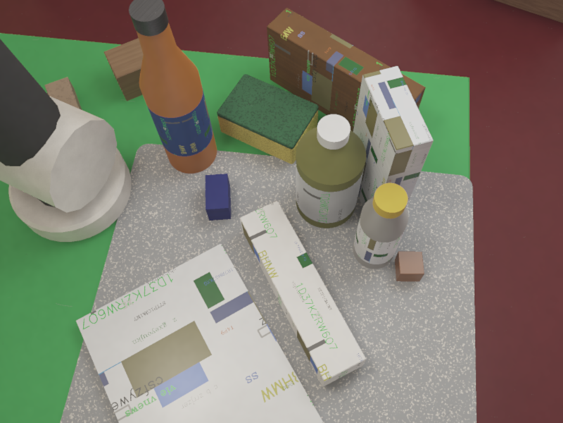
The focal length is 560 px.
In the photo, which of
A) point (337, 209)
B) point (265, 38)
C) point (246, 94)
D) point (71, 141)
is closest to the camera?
point (71, 141)

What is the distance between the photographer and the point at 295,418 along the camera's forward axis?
53.6cm

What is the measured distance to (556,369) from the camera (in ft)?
4.35

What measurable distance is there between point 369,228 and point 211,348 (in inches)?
7.93

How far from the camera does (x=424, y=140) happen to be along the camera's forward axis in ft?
1.57

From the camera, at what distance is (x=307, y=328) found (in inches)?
21.48

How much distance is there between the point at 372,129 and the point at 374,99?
1.38 inches

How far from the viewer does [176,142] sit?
0.60 m

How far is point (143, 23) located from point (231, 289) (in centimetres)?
27.8

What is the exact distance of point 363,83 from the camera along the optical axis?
516 mm

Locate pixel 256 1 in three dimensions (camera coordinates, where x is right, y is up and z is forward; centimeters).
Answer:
(-8.3, 69.5, 185.3)

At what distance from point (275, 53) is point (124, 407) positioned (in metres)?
0.43

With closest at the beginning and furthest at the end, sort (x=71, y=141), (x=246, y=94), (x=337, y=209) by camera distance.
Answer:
1. (x=71, y=141)
2. (x=337, y=209)
3. (x=246, y=94)

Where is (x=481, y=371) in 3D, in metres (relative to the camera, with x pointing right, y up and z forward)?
(0.475, -0.379, 1.327)

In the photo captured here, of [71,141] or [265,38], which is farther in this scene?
[265,38]

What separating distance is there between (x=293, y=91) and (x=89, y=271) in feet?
1.08

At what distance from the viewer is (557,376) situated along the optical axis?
1318 mm

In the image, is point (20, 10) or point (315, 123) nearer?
point (315, 123)

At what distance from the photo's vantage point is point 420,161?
507mm

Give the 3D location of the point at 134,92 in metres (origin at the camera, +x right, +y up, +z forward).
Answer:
(-0.187, 0.151, 0.708)

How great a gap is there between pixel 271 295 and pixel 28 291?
0.27m

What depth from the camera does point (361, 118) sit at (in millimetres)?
552
